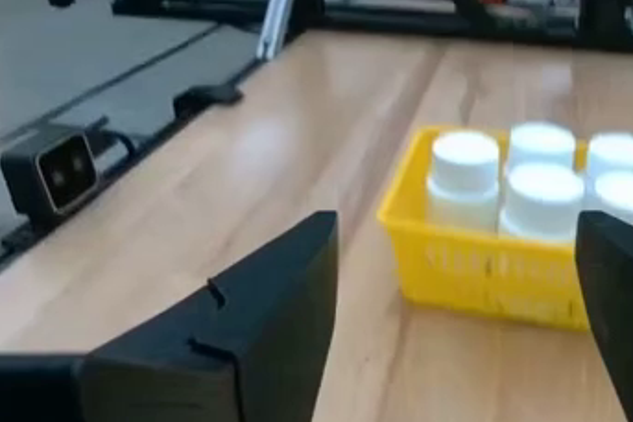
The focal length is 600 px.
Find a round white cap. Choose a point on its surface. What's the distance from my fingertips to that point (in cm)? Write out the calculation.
Where the fingertips would meet: at (455, 233), depth ≈ 10.9 cm
Round white cap: at (465, 153), depth ≈ 31.6 cm
Forward = object depth - fingertip depth = 31.6 - 10.9 = 20.7 cm
Right of the fingertips ≈ 2.5 cm
Down from the fingertips ≈ -0.7 cm
Straight-line distance = √(forward² + right² + down²) = √(20.7² + 2.5² + (-0.7)²) = 20.9 cm
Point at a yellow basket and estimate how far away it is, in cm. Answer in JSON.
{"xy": [478, 273], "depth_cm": 29.3}
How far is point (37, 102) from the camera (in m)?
2.473
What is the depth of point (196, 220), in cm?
38.7
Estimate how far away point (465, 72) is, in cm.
63.0
